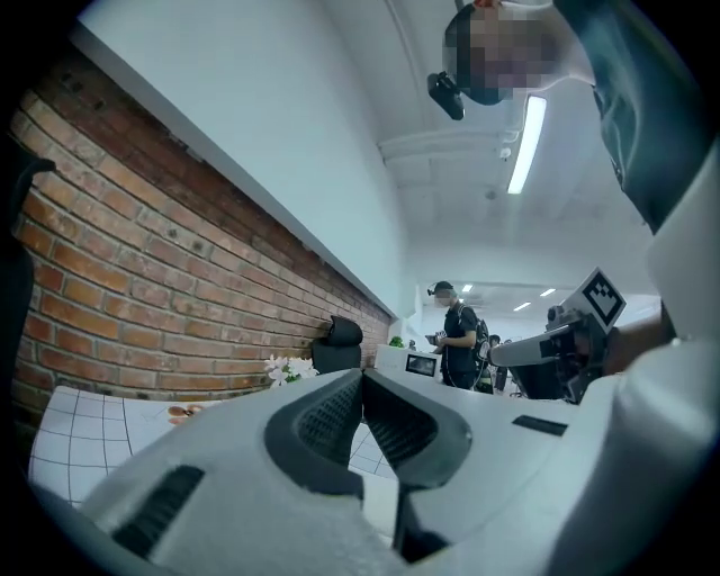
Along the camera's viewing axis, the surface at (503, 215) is 2.12 meters out.
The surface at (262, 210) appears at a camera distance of 0.60 meters.
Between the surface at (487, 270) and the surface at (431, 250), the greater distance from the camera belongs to the surface at (431, 250).
